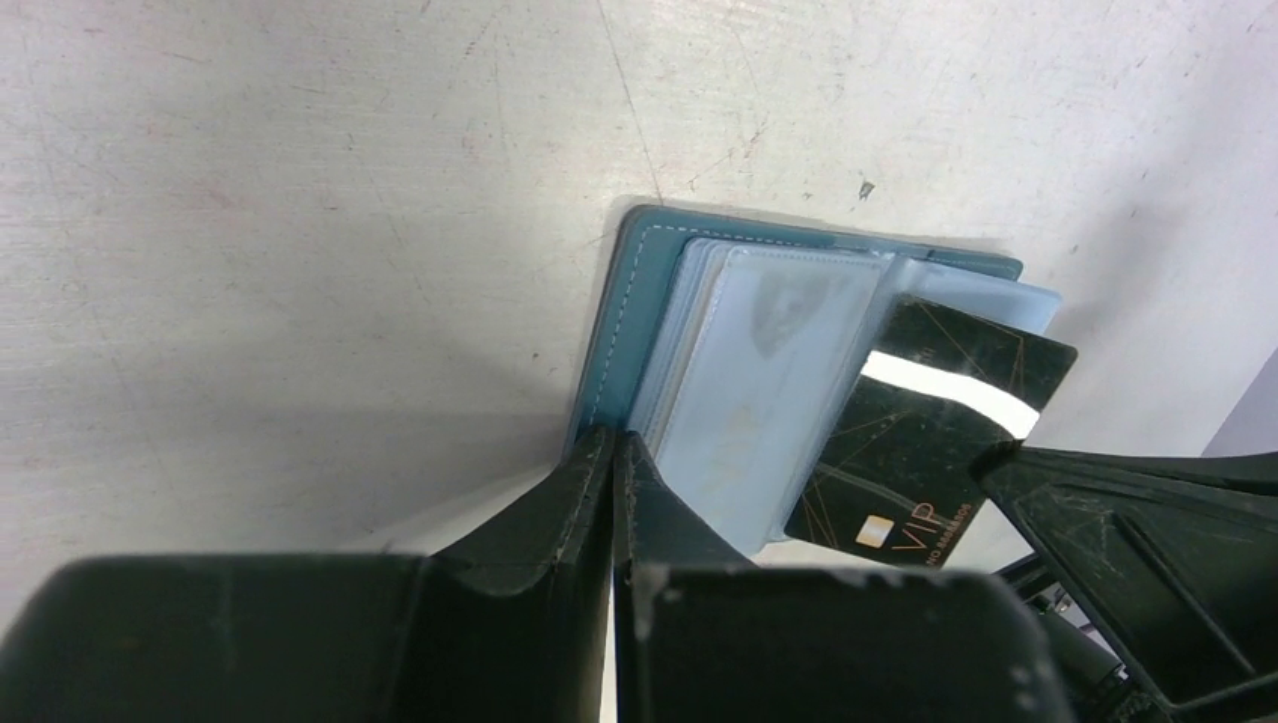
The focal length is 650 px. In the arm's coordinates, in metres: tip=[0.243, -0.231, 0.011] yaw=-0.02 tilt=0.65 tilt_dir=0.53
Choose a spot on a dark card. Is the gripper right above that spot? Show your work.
Dark card: at (960, 377)
Where the gripper would land: (600, 430)
Offset right in the image ~ 0.102 m
Offset up in the image ~ -0.006 m (measured in the arm's xy plane; from this camera angle, the point appears above the landing spot)
Image right, in the arm's axes = (cos(yaw), sin(yaw)) = (cos(-0.02), sin(-0.02)) = (1.000, -0.020)
Image up, in the arm's axes = (-sin(yaw), cos(yaw)) = (0.020, 1.000)
Move = offset right * image right + offset up * image up = 0.102 * (1.000, -0.020) + (-0.006) * (0.020, 1.000) = (0.102, -0.008) m
Target = tip + move = (0.243, -0.231) + (0.102, -0.008) = (0.345, -0.239) m
Length of the move = sqrt(0.102**2 + (-0.008)**2) = 0.102 m
Lined up (within 0.02 m)? 0.102 >= 0.02, so no
